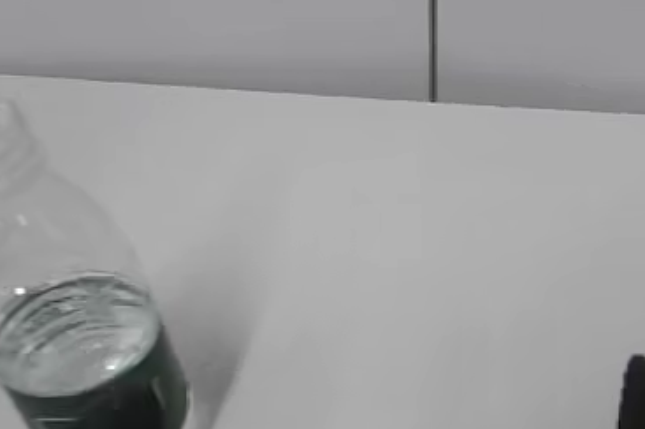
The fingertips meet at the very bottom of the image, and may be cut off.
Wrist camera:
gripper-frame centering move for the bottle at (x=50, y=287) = Left by 107 mm and down by 57 mm
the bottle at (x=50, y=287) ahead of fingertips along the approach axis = 151 mm
